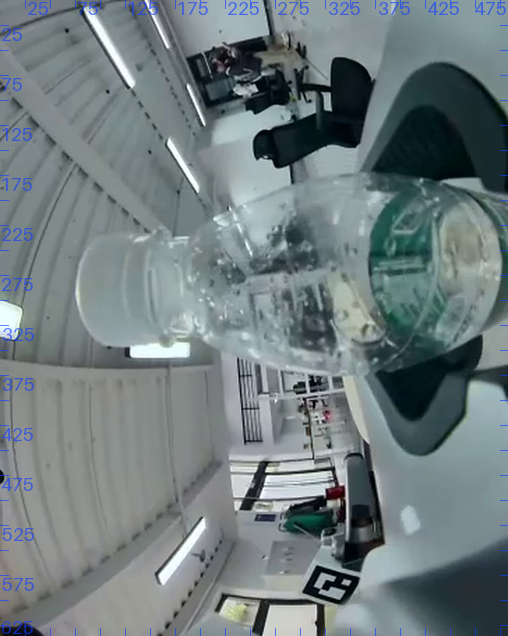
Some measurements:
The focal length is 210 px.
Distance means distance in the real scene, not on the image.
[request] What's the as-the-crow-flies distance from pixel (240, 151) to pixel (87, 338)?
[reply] approximately 4.85 meters
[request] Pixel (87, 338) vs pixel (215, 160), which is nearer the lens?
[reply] pixel (87, 338)
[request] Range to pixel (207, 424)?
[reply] approximately 3.75 meters
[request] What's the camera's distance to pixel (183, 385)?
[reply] approximately 3.18 meters
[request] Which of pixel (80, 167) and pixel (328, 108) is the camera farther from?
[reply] pixel (328, 108)
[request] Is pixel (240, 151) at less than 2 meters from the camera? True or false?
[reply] false
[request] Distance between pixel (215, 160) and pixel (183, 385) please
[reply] approximately 4.87 meters
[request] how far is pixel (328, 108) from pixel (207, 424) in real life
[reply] approximately 5.45 meters
